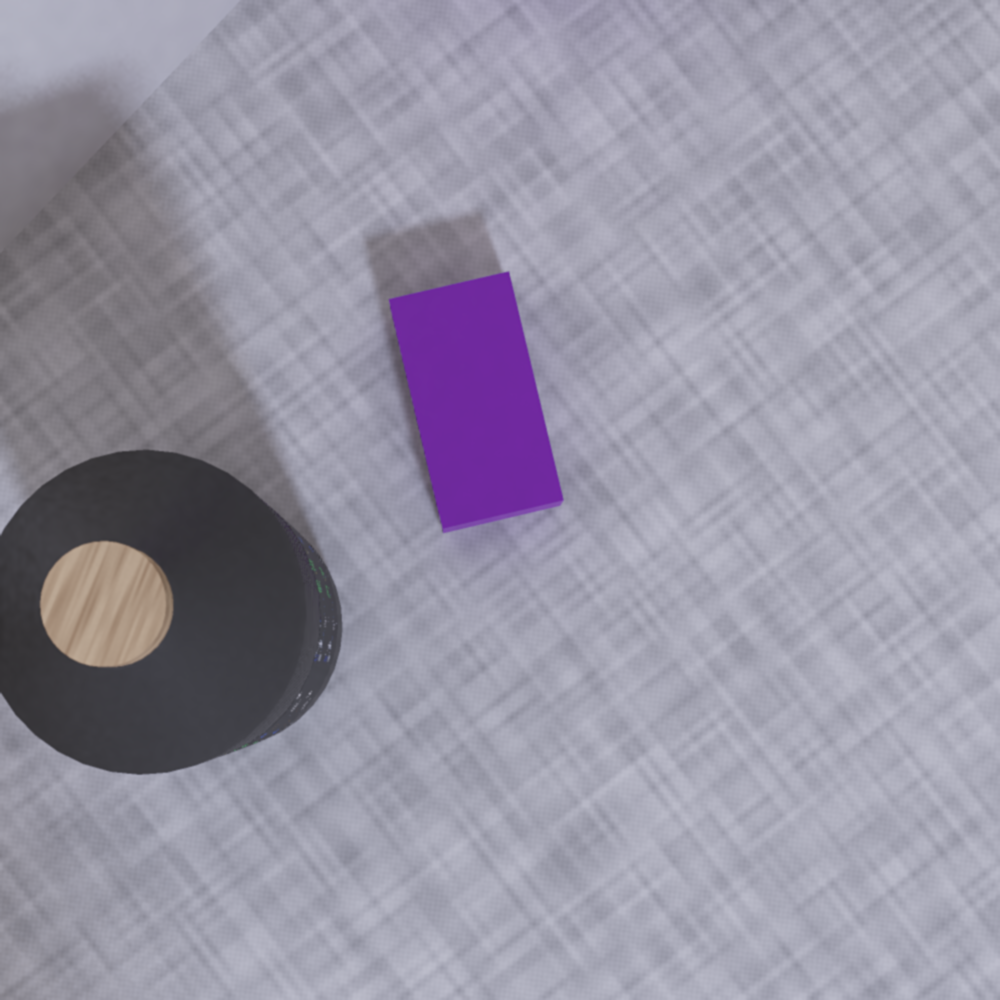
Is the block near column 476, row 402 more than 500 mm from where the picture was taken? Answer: yes
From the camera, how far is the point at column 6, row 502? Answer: 919 mm
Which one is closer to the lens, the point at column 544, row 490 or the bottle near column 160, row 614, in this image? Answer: the bottle near column 160, row 614
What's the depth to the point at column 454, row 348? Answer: 895 mm
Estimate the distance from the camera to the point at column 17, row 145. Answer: 842 mm
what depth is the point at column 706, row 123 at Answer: 933 mm
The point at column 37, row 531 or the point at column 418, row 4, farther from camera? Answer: the point at column 418, row 4
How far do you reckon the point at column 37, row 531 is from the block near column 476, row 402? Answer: 259 mm
